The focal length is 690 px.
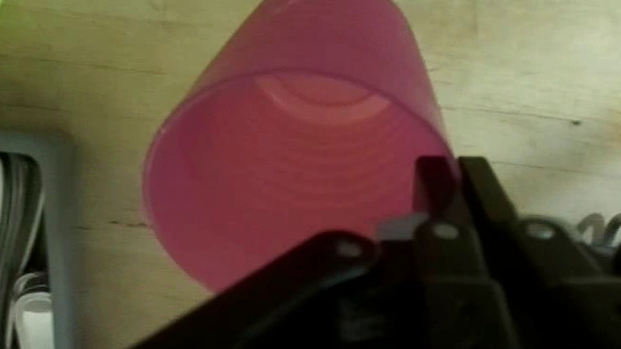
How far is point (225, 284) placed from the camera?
0.164m

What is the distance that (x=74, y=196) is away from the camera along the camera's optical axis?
1.079 feet

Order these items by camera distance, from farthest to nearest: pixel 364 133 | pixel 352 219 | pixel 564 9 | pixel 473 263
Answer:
pixel 564 9 > pixel 364 133 > pixel 352 219 > pixel 473 263

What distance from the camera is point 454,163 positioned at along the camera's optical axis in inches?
6.21

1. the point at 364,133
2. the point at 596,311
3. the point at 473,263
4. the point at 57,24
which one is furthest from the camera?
the point at 57,24

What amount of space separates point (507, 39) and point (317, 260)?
195mm

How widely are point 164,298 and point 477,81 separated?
18.7 centimetres

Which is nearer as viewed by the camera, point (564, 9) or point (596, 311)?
point (596, 311)

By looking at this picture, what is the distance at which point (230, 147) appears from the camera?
0.188 m

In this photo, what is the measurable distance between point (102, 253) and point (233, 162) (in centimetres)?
18.4

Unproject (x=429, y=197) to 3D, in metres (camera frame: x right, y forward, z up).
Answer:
(0.025, 0.146, -0.005)

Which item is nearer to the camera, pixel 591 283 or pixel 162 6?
pixel 591 283

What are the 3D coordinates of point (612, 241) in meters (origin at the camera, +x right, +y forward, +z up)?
(0.136, 0.311, -0.030)

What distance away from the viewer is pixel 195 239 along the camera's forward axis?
0.166 metres

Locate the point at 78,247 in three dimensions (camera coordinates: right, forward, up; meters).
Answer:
(-0.114, 0.343, -0.035)

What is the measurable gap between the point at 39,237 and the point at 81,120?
60mm

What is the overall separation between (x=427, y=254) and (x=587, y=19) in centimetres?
19.4

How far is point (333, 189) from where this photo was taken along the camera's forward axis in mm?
193

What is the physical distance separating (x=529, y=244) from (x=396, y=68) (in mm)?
51

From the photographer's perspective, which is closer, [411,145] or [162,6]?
[411,145]

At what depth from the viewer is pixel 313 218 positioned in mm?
186

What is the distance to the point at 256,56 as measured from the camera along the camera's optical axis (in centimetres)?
14.2

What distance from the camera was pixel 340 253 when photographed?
11.9 cm
